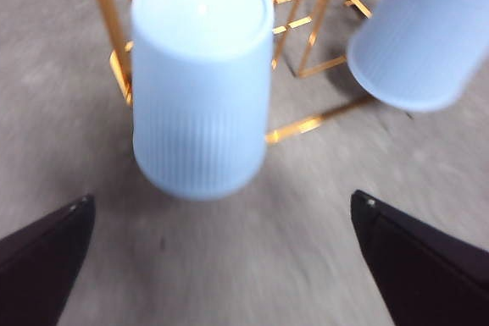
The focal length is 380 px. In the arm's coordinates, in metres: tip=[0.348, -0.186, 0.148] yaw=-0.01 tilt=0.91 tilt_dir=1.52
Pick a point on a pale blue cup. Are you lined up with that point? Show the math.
Pale blue cup: at (203, 14)
Where the gripper would land if lowered vertically: (214, 279)
Offset right in the image ≈ -0.009 m
Offset up in the image ≈ 0.072 m
Image right, in the arm's axes = (cos(yaw), sin(yaw)) = (cos(-0.01), sin(-0.01)) = (1.000, -0.010)
Image up, in the arm's axes = (-sin(yaw), cos(yaw)) = (0.010, 1.000)
Move = offset right * image right + offset up * image up = -0.009 * (1.000, -0.010) + 0.072 * (0.010, 1.000) = (-0.008, 0.072) m
Target = tip + move = (0.348, -0.186) + (-0.008, 0.072) = (0.340, -0.114) m
Length of the move = sqrt((-0.008)^2 + 0.072^2) = 0.072 m
Lined up (within 0.02 m)? 0.072 >= 0.02, so no
